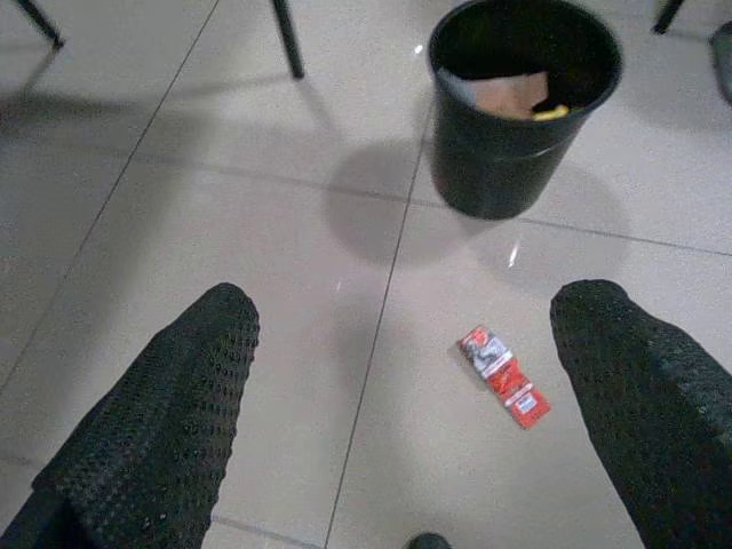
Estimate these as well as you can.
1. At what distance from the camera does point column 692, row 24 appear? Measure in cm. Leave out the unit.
98.9
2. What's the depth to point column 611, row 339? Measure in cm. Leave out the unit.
7.9
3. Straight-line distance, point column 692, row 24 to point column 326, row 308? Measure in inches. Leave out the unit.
38.8
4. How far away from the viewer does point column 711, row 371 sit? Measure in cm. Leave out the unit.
6.4
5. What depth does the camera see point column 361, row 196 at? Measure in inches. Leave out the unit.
33.9
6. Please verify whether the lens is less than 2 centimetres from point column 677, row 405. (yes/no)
no
